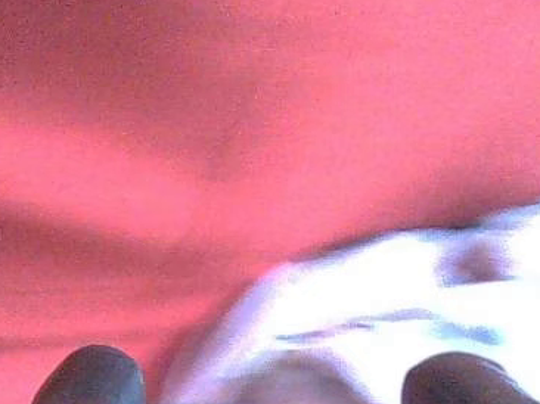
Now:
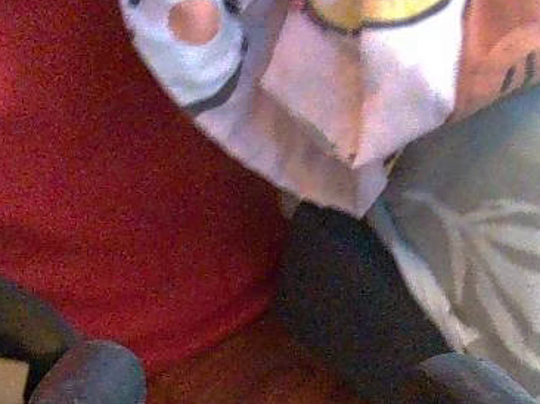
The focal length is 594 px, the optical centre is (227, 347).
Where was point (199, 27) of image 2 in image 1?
out of view
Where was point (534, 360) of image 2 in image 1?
out of view
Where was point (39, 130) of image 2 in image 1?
out of view
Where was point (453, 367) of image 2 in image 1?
on the gripper
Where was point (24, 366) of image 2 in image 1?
out of view
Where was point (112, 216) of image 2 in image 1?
out of view
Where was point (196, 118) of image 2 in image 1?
out of view
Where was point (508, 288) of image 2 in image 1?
out of view
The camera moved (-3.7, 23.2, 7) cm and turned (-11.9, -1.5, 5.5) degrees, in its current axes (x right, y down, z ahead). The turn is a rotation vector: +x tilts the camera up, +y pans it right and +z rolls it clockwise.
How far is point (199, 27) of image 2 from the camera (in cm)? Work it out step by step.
Same point in image 1: out of view, so can't triangulate
Depth by eye ≈ 32.3 cm
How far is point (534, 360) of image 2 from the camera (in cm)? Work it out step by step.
Same point in image 1: out of view, so can't triangulate
Depth by eye ≈ 39.4 cm
